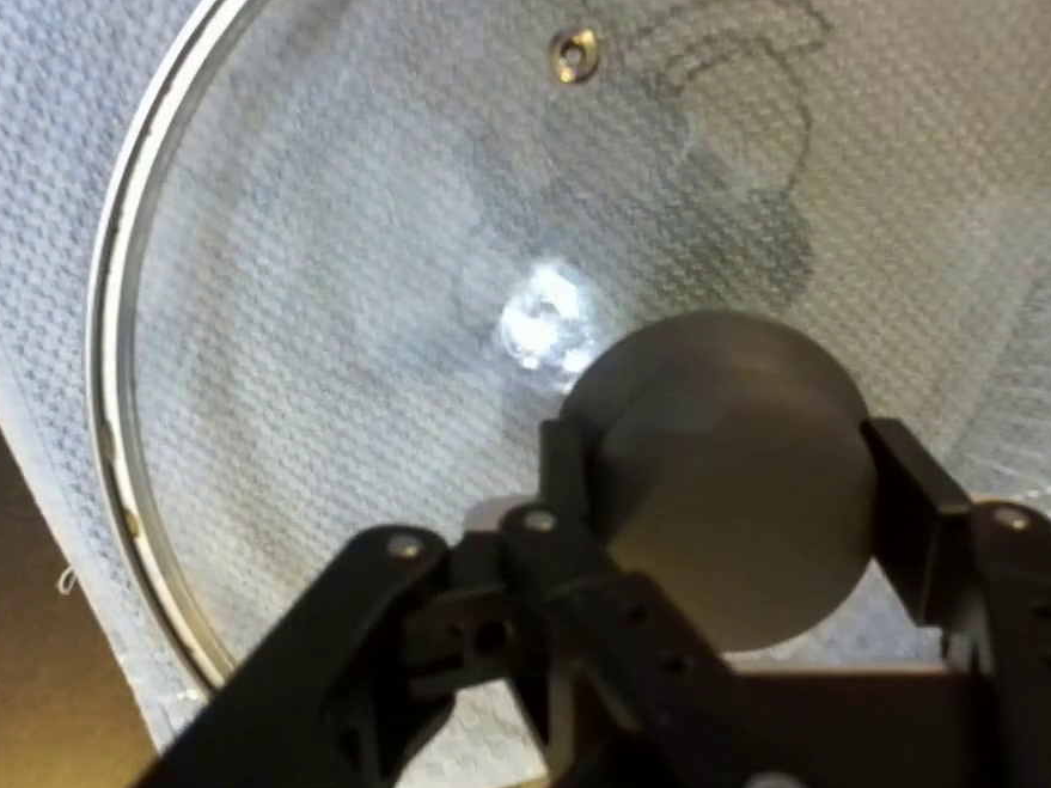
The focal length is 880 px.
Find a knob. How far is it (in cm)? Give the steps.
Position in the image: (740, 521)
Edges: (591, 367), (865, 570)
Size in the image = √((865 − 591)² + (570 − 367)²) = 341 px
True size ≈ 6.1 cm
Depth = focal length × true size ÷ size in the image = 880 × 6.1 ÷ 341 = 15.7 cm
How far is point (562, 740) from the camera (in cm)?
10.5
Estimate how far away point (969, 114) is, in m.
0.233
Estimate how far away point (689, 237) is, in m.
0.239
